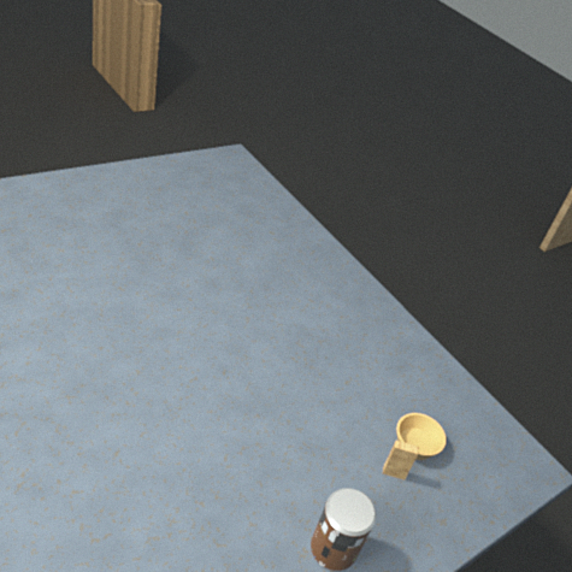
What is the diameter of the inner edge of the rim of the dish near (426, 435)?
roughly 8 cm

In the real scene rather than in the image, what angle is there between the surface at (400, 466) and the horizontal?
roughly 90°

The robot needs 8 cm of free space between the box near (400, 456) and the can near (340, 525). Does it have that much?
yes

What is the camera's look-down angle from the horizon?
roughly 40°

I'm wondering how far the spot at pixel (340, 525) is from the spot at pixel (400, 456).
roughly 21 cm

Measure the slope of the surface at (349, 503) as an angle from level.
roughly 0°

